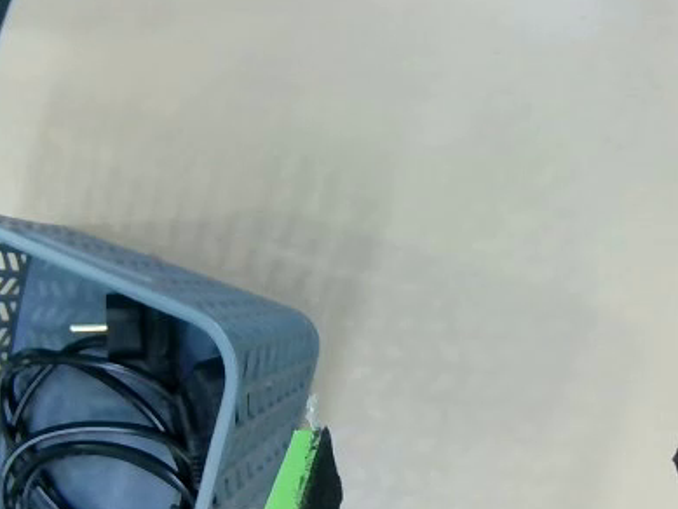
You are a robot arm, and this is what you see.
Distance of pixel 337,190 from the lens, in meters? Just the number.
0.330
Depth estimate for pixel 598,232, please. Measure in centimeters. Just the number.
29.6
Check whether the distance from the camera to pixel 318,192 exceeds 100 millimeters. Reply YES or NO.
YES.
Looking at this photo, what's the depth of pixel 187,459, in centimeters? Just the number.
32.0
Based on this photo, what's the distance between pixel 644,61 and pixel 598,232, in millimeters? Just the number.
94
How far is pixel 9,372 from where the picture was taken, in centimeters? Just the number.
35.3
